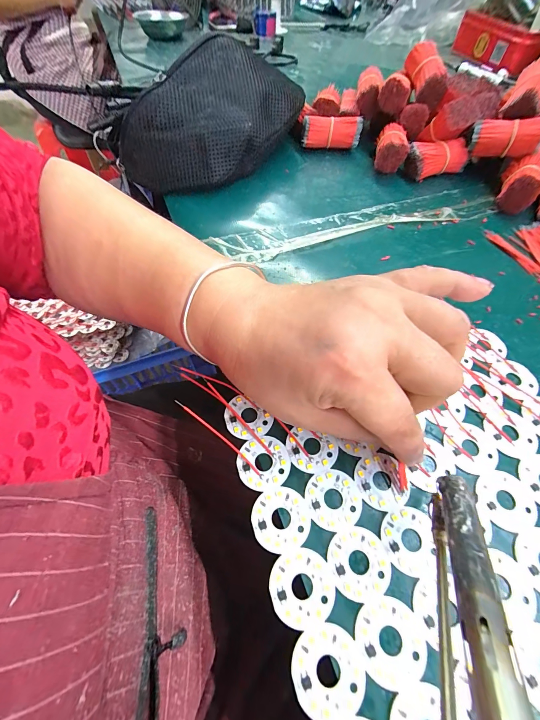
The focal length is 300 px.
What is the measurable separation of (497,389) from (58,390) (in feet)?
0.898

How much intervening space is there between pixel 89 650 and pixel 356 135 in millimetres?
526

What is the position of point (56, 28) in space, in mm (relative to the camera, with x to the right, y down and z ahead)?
(-700, -1085, 973)

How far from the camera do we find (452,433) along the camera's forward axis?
18.9 cm

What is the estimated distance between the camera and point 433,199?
1.134 ft

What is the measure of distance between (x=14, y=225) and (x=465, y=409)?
1.053 feet

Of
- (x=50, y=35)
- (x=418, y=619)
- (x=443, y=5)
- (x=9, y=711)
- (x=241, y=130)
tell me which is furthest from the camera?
(x=50, y=35)

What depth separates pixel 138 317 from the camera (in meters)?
0.207

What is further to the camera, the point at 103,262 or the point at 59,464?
the point at 103,262

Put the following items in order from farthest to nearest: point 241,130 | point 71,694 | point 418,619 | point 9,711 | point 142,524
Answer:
point 241,130 → point 142,524 → point 418,619 → point 71,694 → point 9,711

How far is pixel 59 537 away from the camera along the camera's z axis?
121 millimetres

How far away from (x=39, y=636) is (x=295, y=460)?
128 millimetres

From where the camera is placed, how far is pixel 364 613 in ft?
0.462

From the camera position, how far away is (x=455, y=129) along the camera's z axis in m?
0.344

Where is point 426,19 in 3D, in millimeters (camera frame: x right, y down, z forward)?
(377, -821, 715)

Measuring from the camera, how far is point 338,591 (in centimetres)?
14.5

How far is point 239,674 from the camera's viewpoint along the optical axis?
229 millimetres

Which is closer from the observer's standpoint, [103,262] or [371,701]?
[371,701]

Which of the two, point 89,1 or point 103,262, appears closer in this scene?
point 103,262

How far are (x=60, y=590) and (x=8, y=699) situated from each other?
29 millimetres

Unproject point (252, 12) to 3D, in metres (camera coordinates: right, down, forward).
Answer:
(-0.049, -0.963, 0.824)

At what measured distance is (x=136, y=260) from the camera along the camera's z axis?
7.58 inches

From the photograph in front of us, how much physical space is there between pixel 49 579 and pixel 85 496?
3.2 cm
